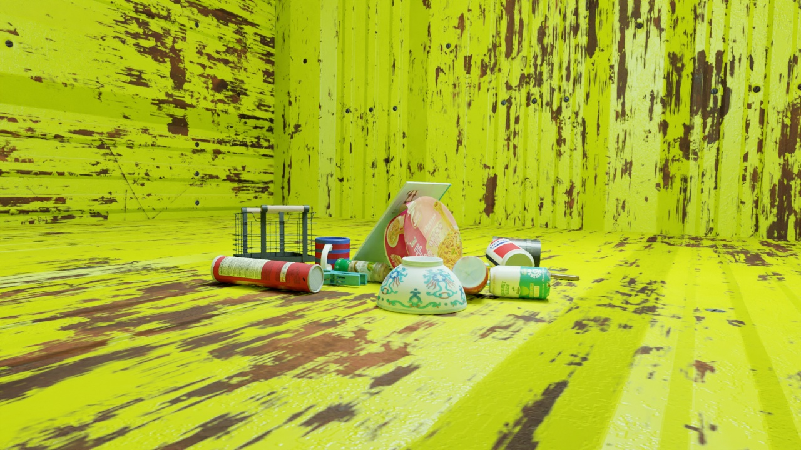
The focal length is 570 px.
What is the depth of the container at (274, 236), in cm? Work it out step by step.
Endpoints: (234, 234), (313, 234)
Real span: about 19.0 cm
Span in pixels = 313 - 234 = 79 px
Distance from the camera = focal length * real span / span in pixels = 570 * 19.0 / 79 = 137.1 cm
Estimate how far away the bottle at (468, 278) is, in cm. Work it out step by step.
Endpoints: (470, 256), (470, 294)
Real span: about 6.8 cm
Span in pixels = 294 - 256 = 38 px
Distance from the camera = focal length * real span / span in pixels = 570 * 6.8 / 38 = 102.0 cm
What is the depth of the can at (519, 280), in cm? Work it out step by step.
Endpoints: (489, 280), (551, 283)
Real span: about 10.8 cm
Span in pixels = sqrt((551 - 489)^2 + (283 - 280)^2) = 62 px
Distance from the camera = focal length * real span / span in pixels = 570 * 10.8 / 62 = 99.3 cm
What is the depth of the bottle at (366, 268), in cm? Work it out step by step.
Endpoints: (333, 266), (389, 273)
Real span: about 11.1 cm
Span in pixels = sqrt((389 - 333)^2 + (273 - 266)^2) = 56 px
Distance from the camera = focal length * real span / span in pixels = 570 * 11.1 / 56 = 113.0 cm
